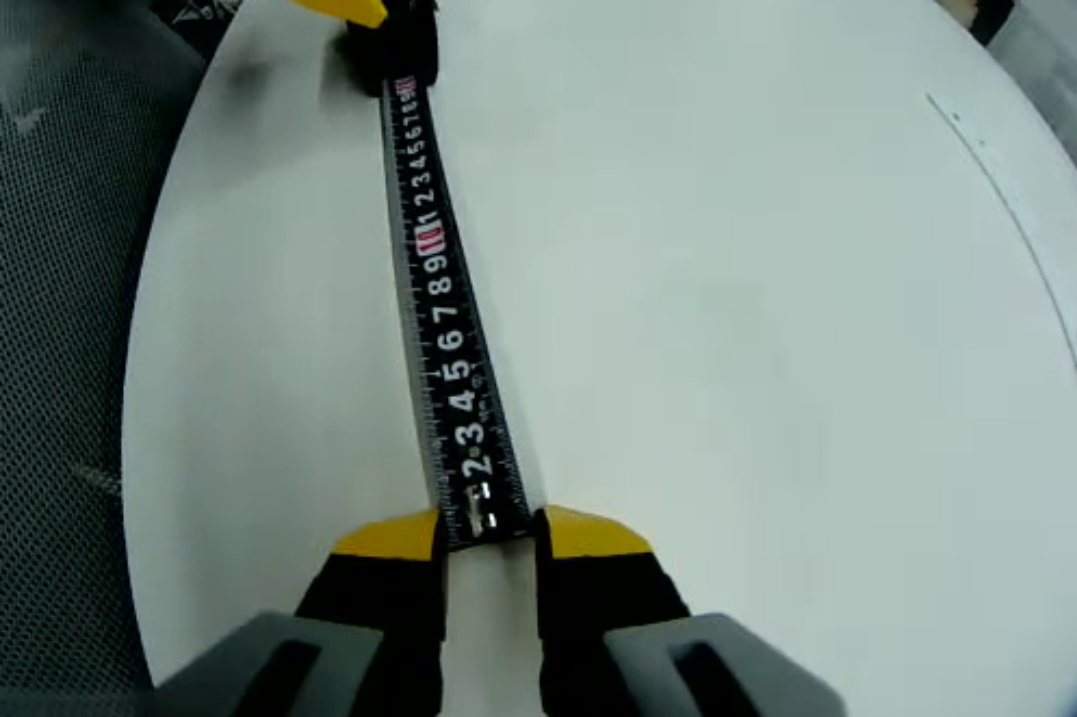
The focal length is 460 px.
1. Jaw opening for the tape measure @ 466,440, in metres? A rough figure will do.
about 0.02 m
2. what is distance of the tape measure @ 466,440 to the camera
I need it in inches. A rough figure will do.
about 5 in
